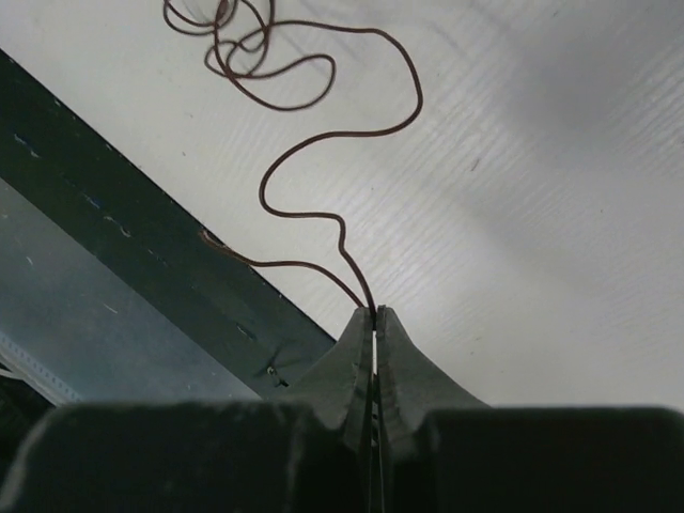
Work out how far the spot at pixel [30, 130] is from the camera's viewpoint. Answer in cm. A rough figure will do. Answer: 36 centimetres
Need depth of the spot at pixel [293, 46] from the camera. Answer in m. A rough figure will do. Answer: 0.22 metres
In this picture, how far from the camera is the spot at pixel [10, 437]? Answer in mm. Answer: 844 millimetres
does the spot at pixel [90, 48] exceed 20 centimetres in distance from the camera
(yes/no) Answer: yes
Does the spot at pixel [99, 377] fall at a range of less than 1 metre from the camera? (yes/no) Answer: yes
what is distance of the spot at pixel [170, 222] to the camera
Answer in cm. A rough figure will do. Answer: 34 centimetres
